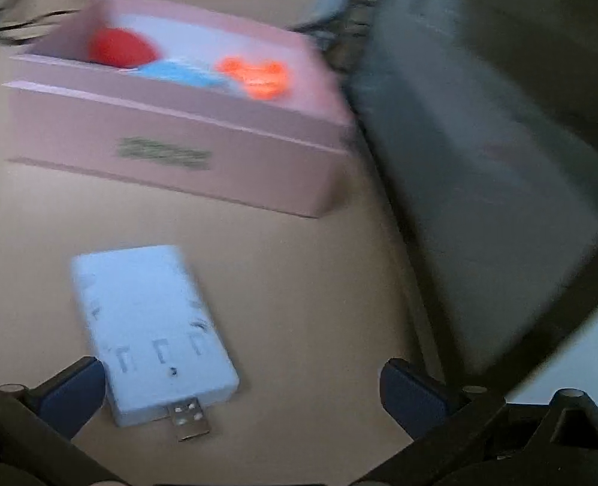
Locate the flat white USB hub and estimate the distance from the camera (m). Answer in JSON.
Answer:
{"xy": [151, 323], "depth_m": 0.167}

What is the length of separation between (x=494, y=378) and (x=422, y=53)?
9.15 inches

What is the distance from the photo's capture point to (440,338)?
0.20 m

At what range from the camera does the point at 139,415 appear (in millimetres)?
145

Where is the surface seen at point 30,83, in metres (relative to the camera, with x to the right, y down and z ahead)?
(-0.146, -0.091, 0.205)

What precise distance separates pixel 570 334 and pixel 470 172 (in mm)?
108

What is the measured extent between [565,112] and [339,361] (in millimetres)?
153

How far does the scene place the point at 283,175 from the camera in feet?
0.86

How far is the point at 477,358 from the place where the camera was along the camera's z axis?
0.562ft

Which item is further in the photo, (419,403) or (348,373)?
(348,373)

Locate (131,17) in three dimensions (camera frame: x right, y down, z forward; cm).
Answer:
(-14.8, -21.0, 35.4)

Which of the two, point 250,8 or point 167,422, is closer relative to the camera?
point 167,422

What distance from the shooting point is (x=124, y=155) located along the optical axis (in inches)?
9.53

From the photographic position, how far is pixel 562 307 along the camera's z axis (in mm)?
136

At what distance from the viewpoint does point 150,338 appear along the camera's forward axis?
162 mm

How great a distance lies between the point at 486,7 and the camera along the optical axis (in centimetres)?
23.1

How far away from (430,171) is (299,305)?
0.11 meters

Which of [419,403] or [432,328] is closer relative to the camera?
[419,403]
